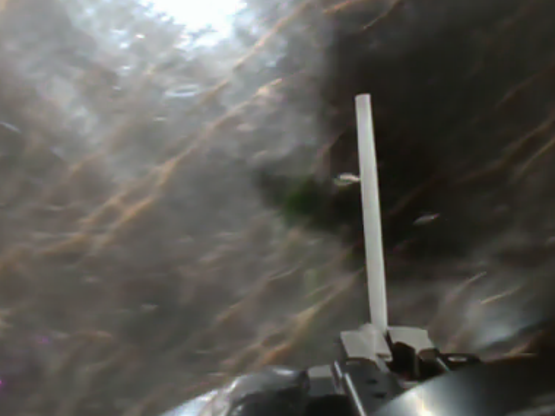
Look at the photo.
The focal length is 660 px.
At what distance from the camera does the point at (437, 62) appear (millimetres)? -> Approximately 436mm.
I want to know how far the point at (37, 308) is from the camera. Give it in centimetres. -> Roughly 48cm from the viewpoint.
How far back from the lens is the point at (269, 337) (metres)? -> It's roughly 0.49m from the lens.
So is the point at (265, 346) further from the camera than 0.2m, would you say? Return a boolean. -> true
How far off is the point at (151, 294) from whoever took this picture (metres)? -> Around 0.48m.
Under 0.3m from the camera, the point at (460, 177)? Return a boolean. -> false
